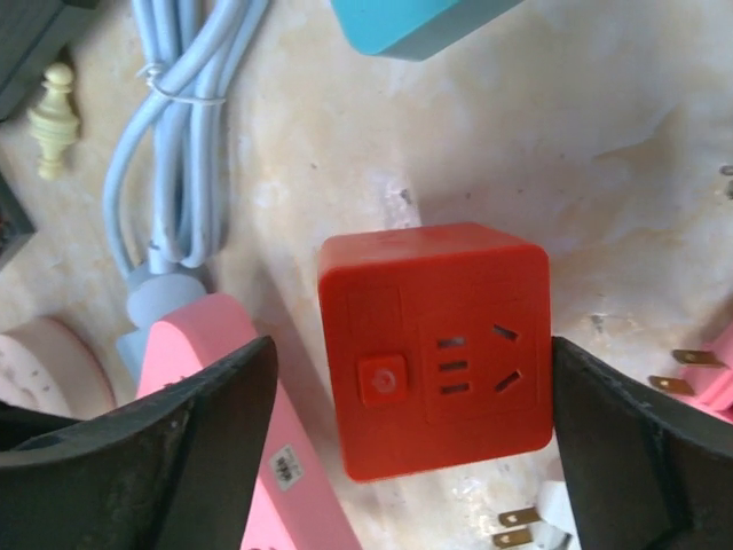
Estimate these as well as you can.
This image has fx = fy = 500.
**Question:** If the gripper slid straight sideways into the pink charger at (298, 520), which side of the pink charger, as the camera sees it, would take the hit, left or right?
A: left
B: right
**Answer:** B

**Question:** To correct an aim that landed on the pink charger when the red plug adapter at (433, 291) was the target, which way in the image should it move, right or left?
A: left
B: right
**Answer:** B

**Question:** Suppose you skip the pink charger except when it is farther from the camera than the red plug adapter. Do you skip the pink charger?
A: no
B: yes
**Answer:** A

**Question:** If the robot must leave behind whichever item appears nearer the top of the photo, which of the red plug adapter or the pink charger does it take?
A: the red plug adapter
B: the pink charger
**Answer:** B

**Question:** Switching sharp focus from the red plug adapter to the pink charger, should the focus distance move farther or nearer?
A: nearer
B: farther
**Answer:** B

